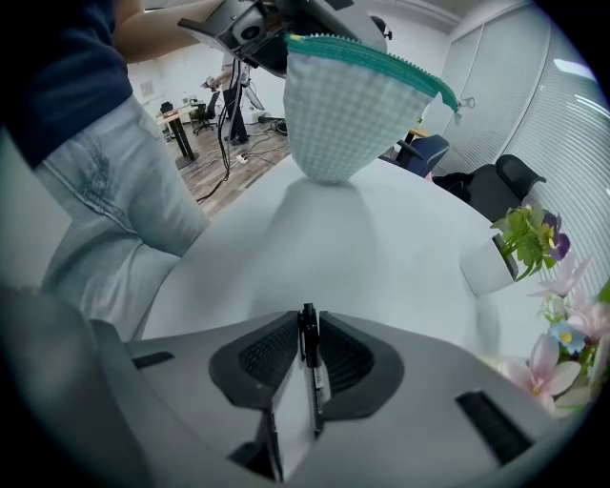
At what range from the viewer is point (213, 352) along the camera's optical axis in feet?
0.15

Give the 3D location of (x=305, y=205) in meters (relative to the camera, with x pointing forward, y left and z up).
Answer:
(0.193, 0.004, 0.049)

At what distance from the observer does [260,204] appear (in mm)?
186

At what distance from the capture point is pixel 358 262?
0.15 meters

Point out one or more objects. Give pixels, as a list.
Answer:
- pouch (353, 104)
- thin black pen (312, 367)

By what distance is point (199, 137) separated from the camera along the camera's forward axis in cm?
217.2

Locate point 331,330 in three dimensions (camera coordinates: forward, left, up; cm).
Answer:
(8.5, -1.5, -5.8)

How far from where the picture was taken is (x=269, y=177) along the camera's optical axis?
0.22 meters

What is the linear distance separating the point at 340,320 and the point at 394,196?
0.23m

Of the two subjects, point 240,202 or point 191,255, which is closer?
point 191,255

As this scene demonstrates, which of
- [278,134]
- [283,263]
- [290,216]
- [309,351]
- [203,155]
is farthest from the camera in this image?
[278,134]

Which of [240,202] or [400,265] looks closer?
[400,265]

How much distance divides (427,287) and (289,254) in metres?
0.17

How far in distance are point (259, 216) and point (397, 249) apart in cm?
18.0

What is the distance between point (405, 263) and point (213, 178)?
6.190 feet

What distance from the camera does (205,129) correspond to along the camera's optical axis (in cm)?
250.4

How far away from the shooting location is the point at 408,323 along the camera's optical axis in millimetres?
117

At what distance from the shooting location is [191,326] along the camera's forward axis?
97 mm
